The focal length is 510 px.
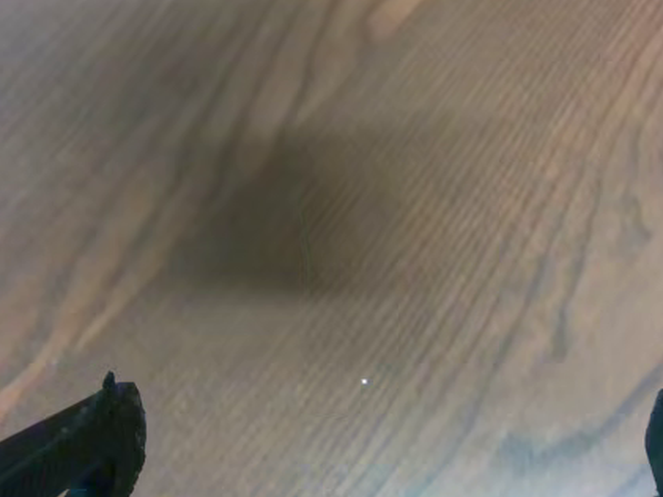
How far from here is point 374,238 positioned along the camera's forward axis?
26.0 cm

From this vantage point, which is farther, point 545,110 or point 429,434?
point 545,110

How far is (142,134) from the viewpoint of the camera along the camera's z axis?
0.287 meters

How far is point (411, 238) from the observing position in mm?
258

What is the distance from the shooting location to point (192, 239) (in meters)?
0.270

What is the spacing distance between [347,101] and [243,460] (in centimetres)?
18.8

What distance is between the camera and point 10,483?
69 millimetres

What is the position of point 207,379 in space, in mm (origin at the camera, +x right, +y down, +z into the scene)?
(-58, 62, 252)

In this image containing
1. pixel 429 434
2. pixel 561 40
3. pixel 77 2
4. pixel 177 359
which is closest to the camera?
pixel 429 434

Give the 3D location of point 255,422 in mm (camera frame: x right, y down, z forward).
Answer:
(-34, 81, 245)

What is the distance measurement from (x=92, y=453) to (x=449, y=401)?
0.183 m

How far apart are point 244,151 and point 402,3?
12.6 cm

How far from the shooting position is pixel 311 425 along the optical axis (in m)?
0.242

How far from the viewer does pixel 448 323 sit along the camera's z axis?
246 mm

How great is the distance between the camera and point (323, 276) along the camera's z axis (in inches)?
10.17

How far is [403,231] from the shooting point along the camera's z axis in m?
0.259

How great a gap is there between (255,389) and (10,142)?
18.9cm

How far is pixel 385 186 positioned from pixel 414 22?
4.02 inches

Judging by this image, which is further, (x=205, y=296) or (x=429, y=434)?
(x=205, y=296)

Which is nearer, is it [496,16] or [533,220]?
[533,220]

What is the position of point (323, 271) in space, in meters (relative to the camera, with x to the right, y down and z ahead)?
(-0.003, 0.011, 0.259)

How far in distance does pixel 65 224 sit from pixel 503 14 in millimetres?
265

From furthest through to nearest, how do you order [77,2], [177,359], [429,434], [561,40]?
1. [77,2]
2. [561,40]
3. [177,359]
4. [429,434]
